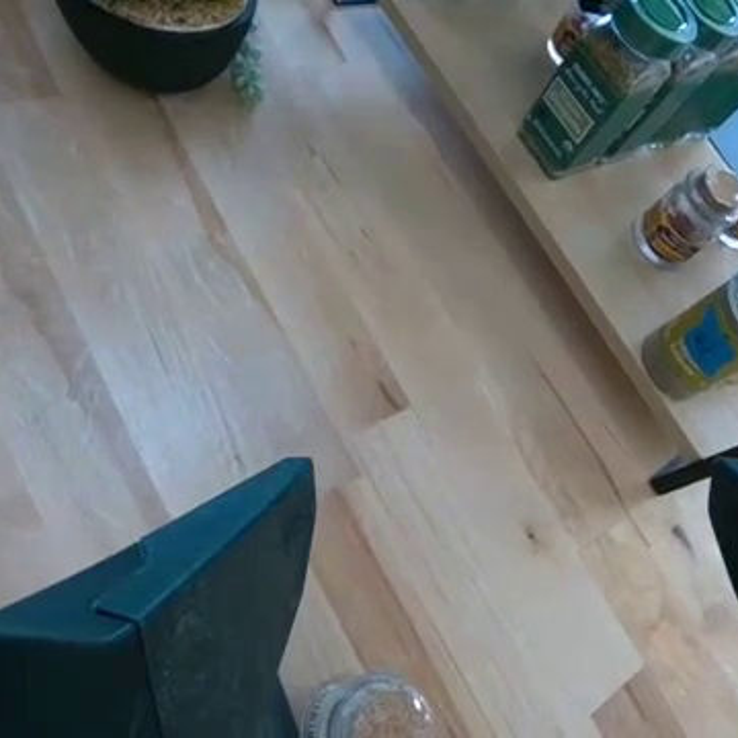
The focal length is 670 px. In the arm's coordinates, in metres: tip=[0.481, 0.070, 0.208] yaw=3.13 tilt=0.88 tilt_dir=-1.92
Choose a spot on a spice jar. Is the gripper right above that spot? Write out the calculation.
Spice jar: at (693, 212)
Where the gripper would land: (292, 613)
Error right in the image ~ 0.194 m
Error up in the image ~ 0.218 m
Image right, in the arm's axes = (cos(yaw), sin(yaw)) = (cos(3.13), sin(3.13)) = (-1.000, 0.012)
Image up, in the arm's axes = (-sin(yaw), cos(yaw)) = (-0.012, -1.000)
Move = error right * image right + error up * image up = 0.194 * (-1.000, 0.012) + 0.218 * (-0.012, -1.000) = (-0.197, -0.216) m
Goal = tip + move = (0.481, 0.070) + (-0.197, -0.216) = (0.284, -0.146) m
Length of the move = sqrt((-0.197)**2 + (-0.216)**2) = 0.292 m
Lined up (within 0.02 m)? 0.292 >= 0.02, so no
